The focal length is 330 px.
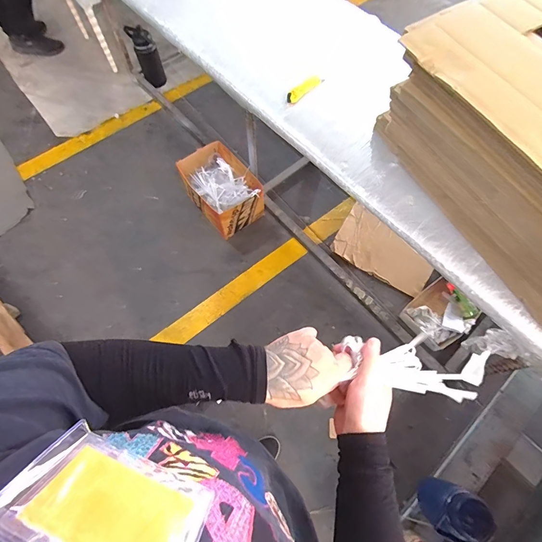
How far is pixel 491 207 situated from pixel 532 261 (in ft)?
0.43

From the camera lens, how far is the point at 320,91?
1.00 m

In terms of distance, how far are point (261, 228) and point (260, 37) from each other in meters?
0.81

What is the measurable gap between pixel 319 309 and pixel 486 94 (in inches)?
42.58

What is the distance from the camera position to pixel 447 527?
3.019ft

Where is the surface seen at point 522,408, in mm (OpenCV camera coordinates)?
(887, 485, 1168)

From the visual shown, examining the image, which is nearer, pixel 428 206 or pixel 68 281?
pixel 428 206

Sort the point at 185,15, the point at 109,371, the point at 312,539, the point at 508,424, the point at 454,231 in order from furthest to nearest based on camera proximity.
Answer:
the point at 185,15
the point at 508,424
the point at 454,231
the point at 312,539
the point at 109,371

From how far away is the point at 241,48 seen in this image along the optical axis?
1.35m

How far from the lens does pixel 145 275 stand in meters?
1.57

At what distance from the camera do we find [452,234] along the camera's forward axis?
2.674 feet

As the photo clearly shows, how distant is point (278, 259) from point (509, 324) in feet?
3.28

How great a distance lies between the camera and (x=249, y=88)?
1046mm

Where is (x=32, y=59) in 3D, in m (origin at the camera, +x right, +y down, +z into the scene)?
(-1.433, -1.271, 1.987)

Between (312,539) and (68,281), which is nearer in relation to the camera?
(312,539)

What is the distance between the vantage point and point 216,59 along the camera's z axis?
108.6 centimetres

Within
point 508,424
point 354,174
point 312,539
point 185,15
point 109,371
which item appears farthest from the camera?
point 185,15

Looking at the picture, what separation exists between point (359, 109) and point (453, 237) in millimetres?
459

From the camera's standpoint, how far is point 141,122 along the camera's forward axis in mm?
1942

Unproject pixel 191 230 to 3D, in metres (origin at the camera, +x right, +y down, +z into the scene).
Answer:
(-0.396, -0.202, 1.644)

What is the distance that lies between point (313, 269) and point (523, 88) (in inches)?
40.59

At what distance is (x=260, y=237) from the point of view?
1637 millimetres
